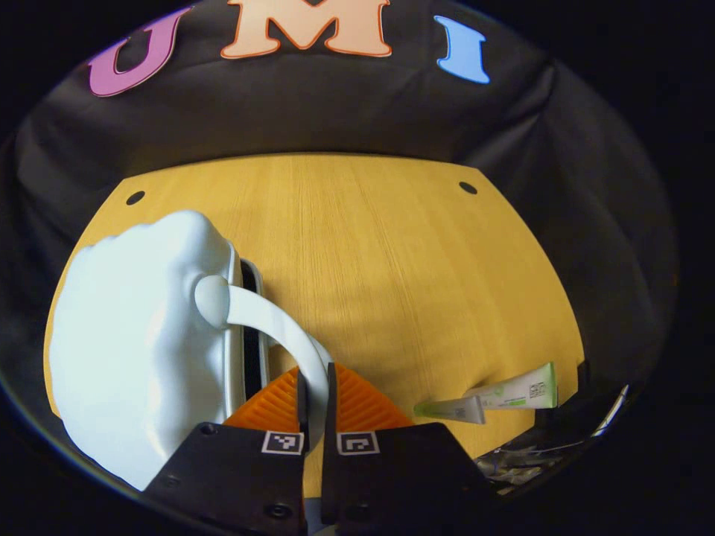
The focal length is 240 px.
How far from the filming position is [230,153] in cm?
48.1

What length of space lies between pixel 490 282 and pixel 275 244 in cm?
37.8

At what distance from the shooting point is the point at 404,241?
0.403 m

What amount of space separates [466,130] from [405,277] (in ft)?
1.845

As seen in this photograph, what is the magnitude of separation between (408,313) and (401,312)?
1.1 cm

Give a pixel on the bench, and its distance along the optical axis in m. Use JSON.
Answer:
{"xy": [381, 252], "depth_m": 0.380}

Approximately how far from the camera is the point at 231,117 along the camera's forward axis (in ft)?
1.265

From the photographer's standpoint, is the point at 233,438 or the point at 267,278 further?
the point at 267,278

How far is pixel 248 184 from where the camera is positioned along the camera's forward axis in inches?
17.08

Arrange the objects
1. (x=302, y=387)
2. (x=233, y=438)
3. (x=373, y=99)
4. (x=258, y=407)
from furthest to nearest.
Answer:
1. (x=373, y=99)
2. (x=302, y=387)
3. (x=258, y=407)
4. (x=233, y=438)

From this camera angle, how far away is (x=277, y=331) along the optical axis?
0.136m

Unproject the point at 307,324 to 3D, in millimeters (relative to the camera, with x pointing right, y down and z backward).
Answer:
(-61, 81, -286)

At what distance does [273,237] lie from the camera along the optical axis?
1.186 ft

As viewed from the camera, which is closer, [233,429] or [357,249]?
[233,429]

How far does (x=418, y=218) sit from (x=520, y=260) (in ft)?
0.848

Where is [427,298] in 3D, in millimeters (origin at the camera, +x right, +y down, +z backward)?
(105, 51, -342)

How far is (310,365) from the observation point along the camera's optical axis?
0.125 meters

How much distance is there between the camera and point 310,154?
540mm

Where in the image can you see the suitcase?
(143, 358)
